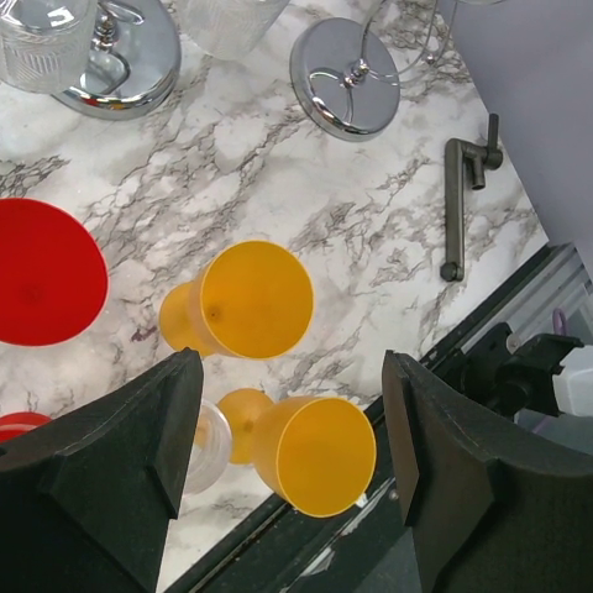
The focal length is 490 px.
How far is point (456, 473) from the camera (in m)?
0.079
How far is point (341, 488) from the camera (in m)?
0.360
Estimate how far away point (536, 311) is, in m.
0.719
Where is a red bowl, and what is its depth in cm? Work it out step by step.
Location: (21, 272)
Endpoints: (0, 340), (45, 204)
Apparent size = sqrt((45 - 0)**2 + (340 - 204)**2) = 143 px
Actual size ~ 8.0 cm
Depth = focal length * actual size / apparent size = 490 * 8.0 / 143 = 27.4 cm
